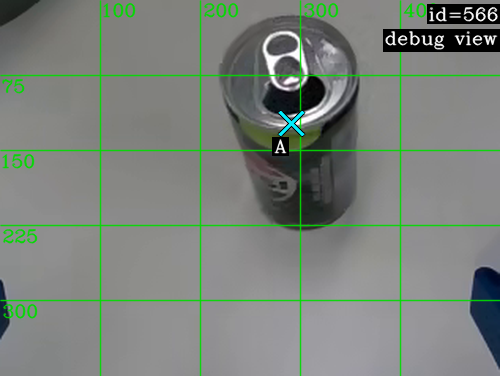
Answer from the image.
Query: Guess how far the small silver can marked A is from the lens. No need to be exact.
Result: 9 inches.
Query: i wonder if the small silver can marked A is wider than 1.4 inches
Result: Yes.
